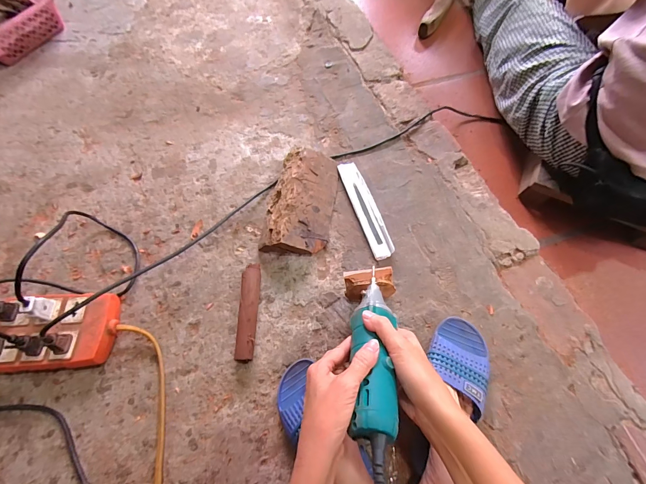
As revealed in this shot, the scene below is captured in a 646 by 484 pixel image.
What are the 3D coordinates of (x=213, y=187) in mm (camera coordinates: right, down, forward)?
(-221, -109, 639)

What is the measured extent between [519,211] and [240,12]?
0.91 meters

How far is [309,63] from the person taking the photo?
2.578 ft

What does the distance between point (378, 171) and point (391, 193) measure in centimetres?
5.8

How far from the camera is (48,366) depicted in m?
0.45

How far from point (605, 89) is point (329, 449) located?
0.65 m

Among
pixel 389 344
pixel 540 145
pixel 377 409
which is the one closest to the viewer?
pixel 377 409

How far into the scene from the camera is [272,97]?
0.75 meters

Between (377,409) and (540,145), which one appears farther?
(540,145)

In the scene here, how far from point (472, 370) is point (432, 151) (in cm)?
41.7

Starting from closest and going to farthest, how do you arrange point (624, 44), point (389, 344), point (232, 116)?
point (389, 344), point (624, 44), point (232, 116)

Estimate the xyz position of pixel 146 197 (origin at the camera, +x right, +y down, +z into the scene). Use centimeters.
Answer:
(-34.9, -8.8, 62.7)

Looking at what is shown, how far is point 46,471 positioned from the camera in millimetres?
420

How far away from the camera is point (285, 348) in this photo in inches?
19.82

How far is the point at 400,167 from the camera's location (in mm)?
637

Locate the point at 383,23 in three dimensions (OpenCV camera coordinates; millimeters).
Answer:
(186, -675, 979)

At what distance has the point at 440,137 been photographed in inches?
26.12

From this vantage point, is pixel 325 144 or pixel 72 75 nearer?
pixel 325 144

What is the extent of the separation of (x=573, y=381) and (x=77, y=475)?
2.303ft

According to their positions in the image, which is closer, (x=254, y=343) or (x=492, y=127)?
(x=254, y=343)

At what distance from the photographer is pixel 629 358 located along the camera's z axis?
587 mm

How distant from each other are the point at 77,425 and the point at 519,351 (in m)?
0.66

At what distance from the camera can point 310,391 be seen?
330 mm
